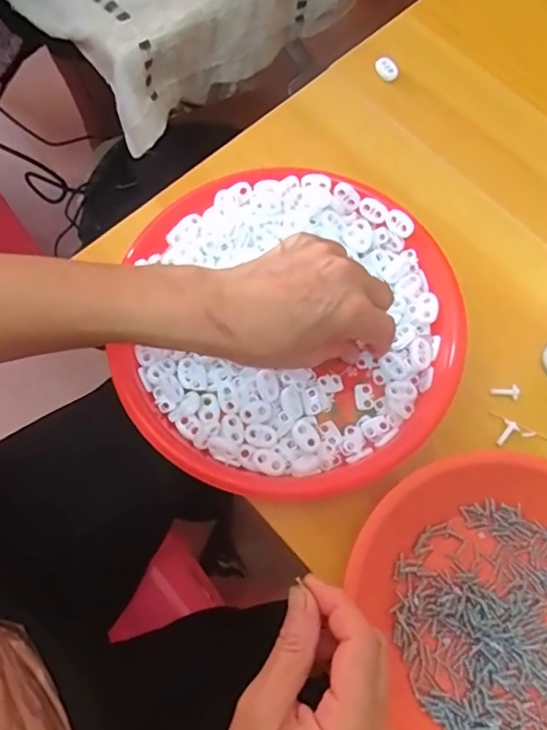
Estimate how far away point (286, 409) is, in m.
0.39
